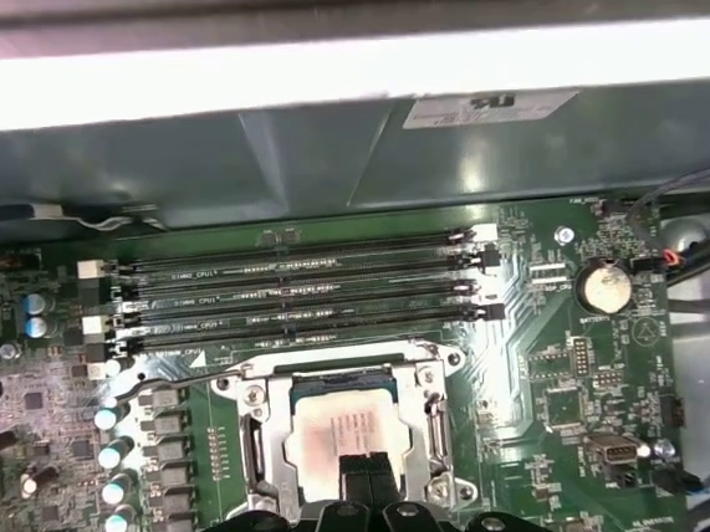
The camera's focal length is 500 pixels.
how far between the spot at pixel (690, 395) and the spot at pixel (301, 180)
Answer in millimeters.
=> Roughly 208 millimeters
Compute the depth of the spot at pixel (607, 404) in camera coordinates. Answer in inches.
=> Roughly 8.3 inches
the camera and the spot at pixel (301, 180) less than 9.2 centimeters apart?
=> No
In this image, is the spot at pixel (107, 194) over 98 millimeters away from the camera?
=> Yes
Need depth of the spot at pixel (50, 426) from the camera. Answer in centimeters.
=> Roughly 18.7 centimeters
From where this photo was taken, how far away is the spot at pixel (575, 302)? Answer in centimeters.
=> Roughly 21.0 centimeters
